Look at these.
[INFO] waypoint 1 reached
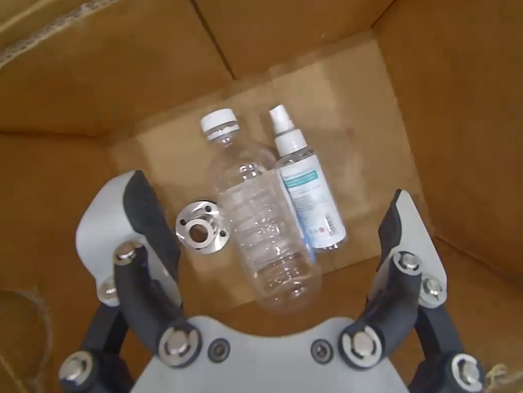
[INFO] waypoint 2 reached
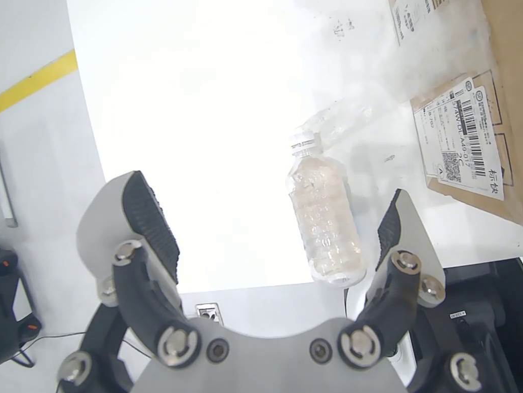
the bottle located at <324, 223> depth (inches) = 11.1
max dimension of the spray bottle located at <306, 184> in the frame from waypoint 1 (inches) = 5.0
